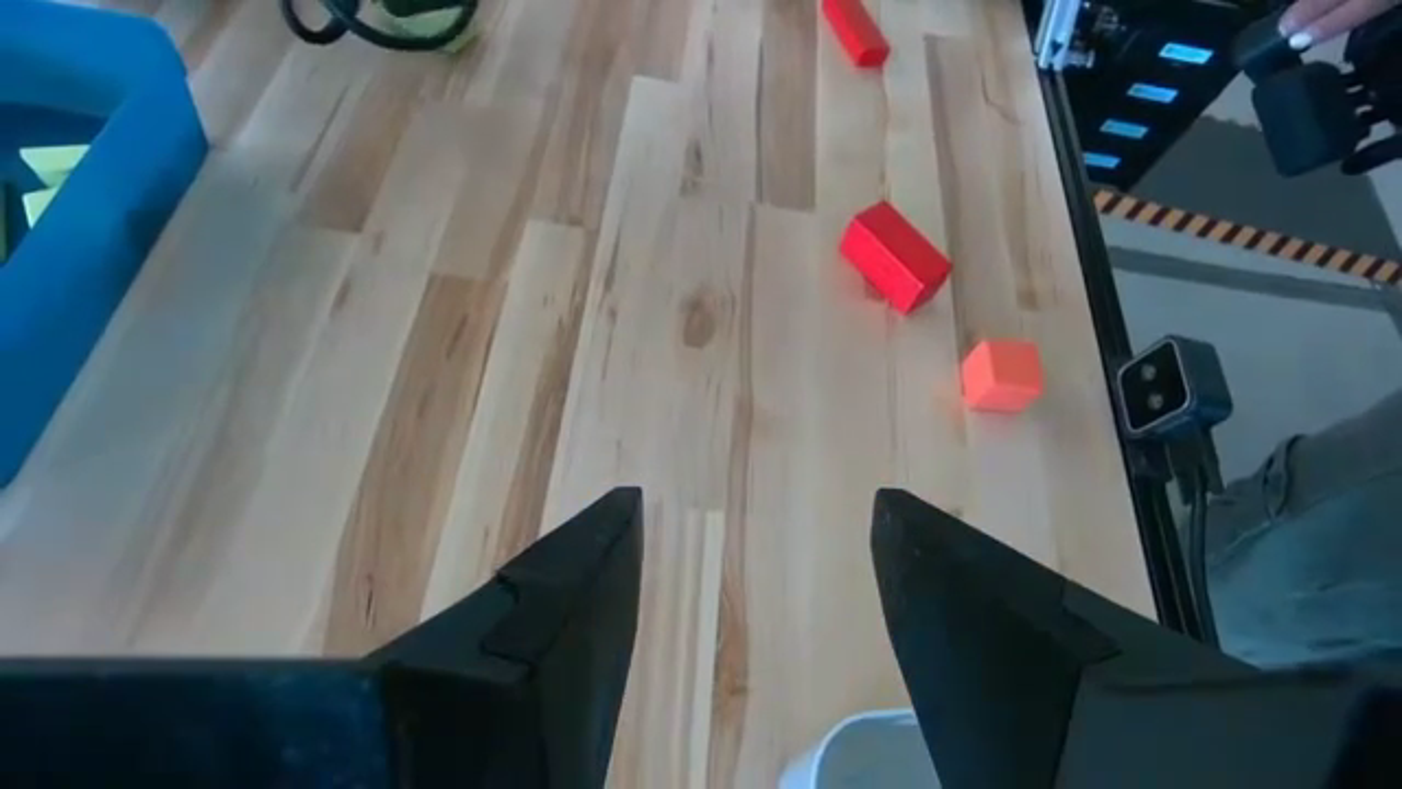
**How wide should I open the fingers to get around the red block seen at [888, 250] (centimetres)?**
Roughly 3.9 cm.

